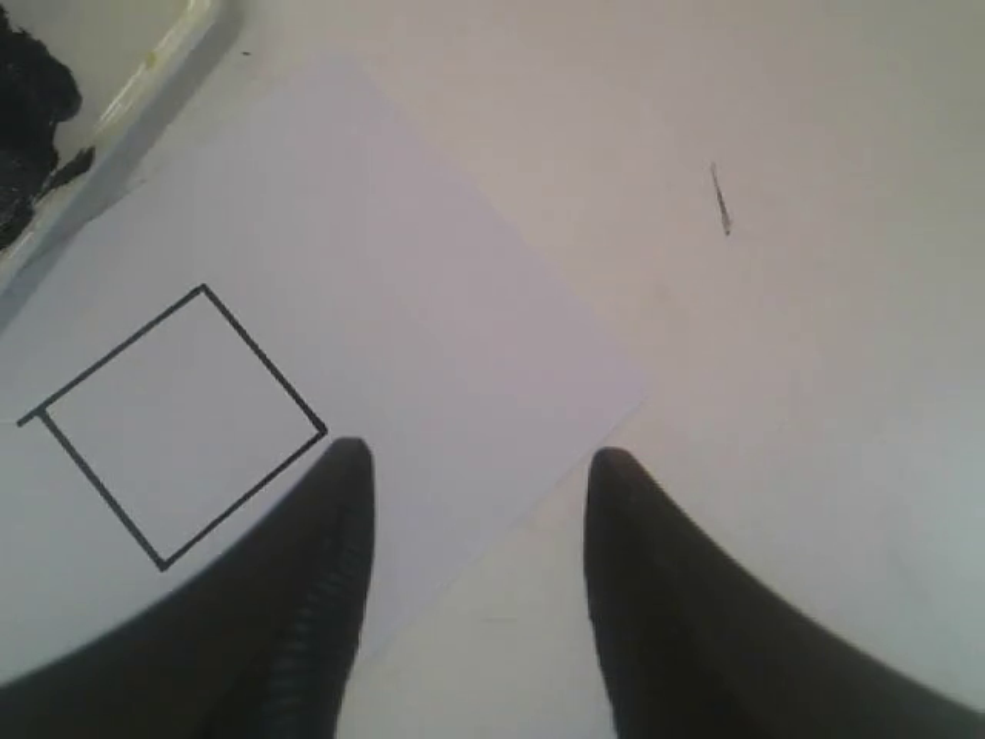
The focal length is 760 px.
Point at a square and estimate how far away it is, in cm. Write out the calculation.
Pixel: (145, 431)
Opposite edges: (112, 351), (240, 505)
Apparent span = √((240 − 112)² + (505 − 351)²) = 200 px
True span ≈ 8.7 cm
Distance from the camera = focal length × true span ÷ apparent span = 760 × 8.7 ÷ 200 = 33.1 cm
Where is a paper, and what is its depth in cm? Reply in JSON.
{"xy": [310, 285], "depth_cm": 34.0}
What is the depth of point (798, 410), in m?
0.34
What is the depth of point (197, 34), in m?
0.36
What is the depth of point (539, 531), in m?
0.31
